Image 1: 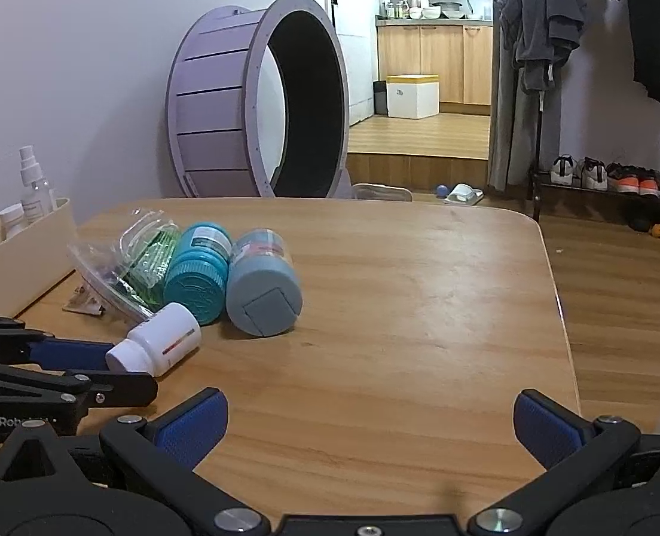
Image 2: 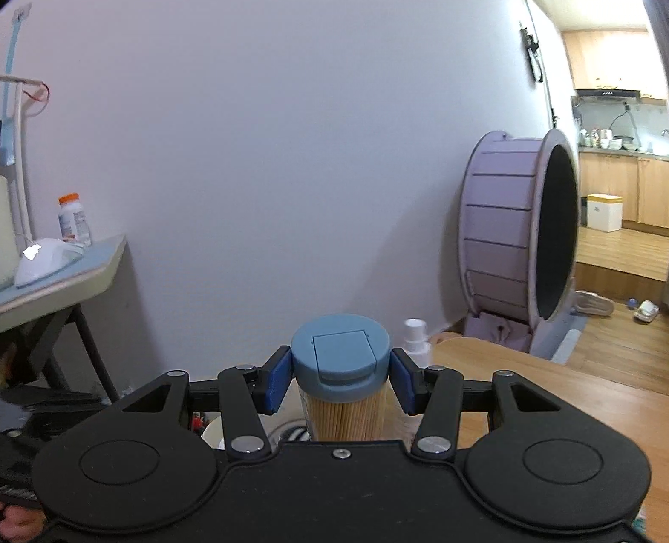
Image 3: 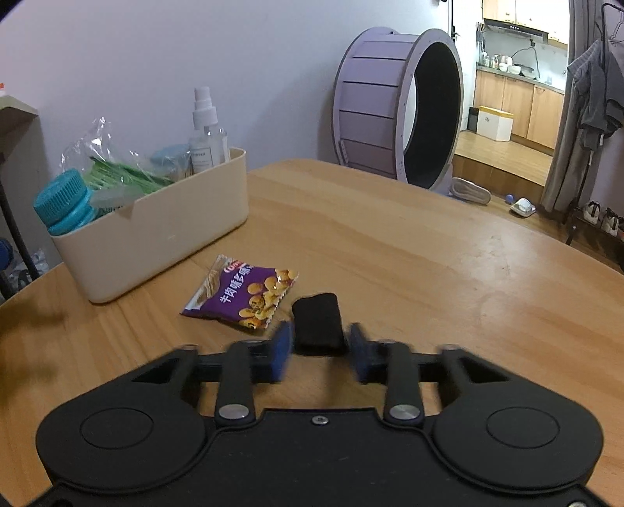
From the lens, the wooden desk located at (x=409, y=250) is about 0.246 m away.
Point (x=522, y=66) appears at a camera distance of 2.149 m.
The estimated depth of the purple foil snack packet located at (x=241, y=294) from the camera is 0.184 m.
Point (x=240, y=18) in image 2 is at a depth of 0.598 m.
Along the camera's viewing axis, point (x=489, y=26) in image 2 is 1.177 m out.
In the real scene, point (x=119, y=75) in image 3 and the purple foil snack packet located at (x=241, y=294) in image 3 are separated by 0.756 m, point to point.
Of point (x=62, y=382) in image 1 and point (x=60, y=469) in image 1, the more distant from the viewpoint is point (x=62, y=382) in image 1.
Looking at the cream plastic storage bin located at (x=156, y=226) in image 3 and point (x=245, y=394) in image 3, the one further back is the cream plastic storage bin located at (x=156, y=226) in image 3.
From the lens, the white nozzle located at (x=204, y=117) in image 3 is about 0.223 m away.
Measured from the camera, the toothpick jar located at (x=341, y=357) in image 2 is 0.132 m away.
